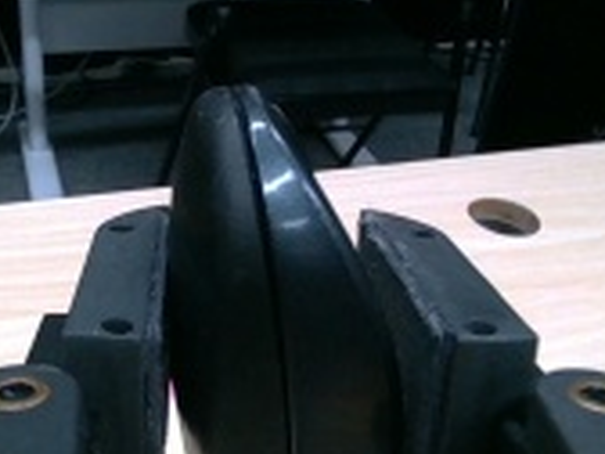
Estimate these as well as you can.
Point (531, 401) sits 0.08m from the camera.
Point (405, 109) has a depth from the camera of 1.37m.
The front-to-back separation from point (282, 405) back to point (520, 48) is 1.40m.
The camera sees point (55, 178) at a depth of 1.68m.
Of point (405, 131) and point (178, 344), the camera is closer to point (178, 344).
